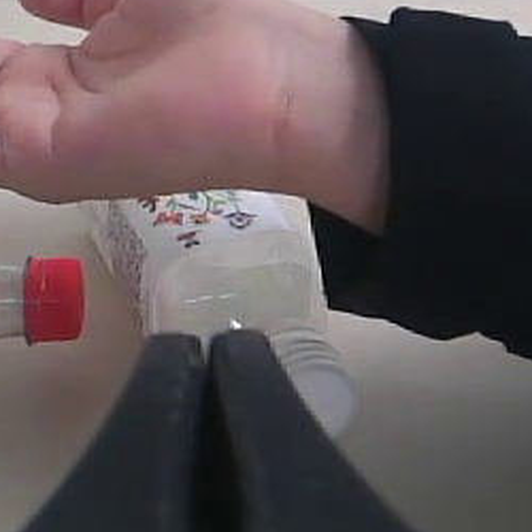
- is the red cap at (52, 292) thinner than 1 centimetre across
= no
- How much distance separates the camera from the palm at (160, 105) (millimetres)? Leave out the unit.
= 252
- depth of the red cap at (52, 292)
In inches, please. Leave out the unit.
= 14.2
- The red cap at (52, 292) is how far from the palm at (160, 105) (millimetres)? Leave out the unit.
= 132
